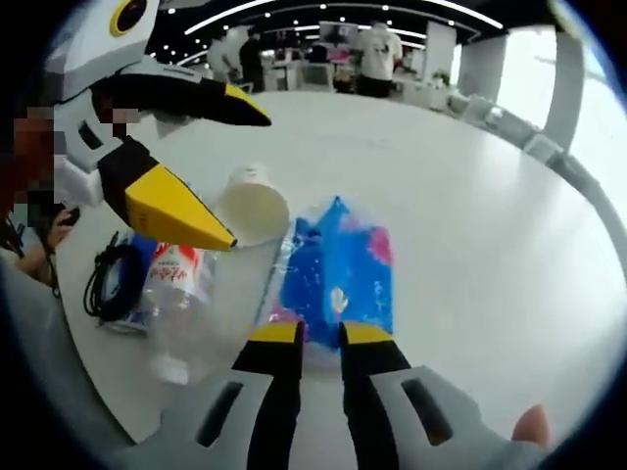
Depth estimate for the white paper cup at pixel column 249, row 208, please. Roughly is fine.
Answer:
19 cm
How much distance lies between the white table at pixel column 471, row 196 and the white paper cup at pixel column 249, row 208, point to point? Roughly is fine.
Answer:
34 cm
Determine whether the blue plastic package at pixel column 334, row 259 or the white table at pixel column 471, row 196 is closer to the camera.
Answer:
the blue plastic package
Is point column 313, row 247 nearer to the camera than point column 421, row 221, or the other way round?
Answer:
point column 313, row 247
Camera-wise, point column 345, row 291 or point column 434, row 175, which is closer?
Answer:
point column 345, row 291
